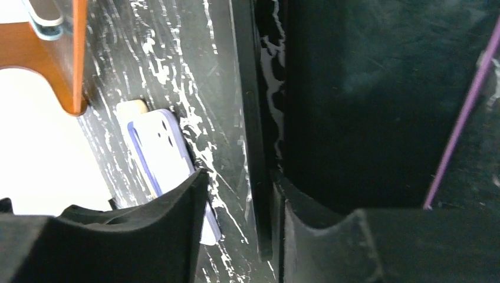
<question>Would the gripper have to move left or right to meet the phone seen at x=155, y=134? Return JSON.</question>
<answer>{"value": "left"}</answer>
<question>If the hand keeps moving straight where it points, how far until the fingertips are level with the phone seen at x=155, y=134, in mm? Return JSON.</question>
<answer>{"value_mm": 104}</answer>
